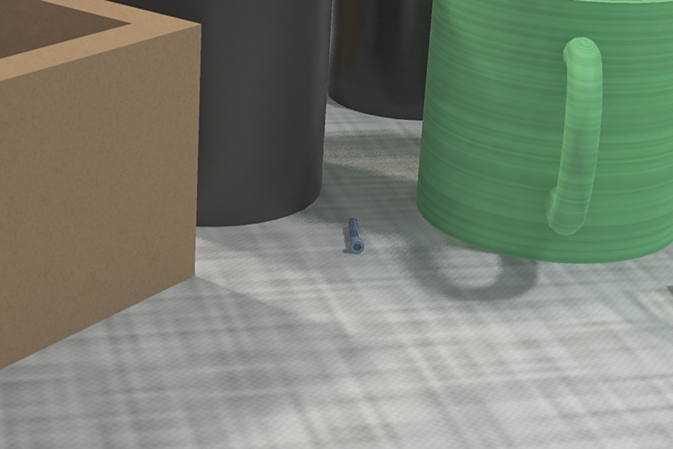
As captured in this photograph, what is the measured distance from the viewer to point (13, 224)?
0.371 metres

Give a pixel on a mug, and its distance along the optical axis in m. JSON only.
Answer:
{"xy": [521, 128], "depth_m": 0.452}

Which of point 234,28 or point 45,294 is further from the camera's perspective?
point 234,28

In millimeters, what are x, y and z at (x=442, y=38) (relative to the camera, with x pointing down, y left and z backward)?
(-57, -33, -468)

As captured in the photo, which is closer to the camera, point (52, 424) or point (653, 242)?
point (52, 424)

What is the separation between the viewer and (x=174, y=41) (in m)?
0.404

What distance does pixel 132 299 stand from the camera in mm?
419

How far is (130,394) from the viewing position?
373 millimetres

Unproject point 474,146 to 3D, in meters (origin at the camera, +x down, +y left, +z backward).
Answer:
(-0.024, -0.042, -0.463)

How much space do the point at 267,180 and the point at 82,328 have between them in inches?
3.76

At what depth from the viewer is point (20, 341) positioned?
384 millimetres

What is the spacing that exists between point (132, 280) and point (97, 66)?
0.214 feet

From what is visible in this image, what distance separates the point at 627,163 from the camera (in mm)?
456

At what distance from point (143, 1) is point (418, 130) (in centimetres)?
15.6

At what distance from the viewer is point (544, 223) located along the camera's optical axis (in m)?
0.461

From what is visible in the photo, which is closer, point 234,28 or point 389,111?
point 234,28

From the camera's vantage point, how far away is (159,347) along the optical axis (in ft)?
1.302

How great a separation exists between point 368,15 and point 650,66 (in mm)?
157
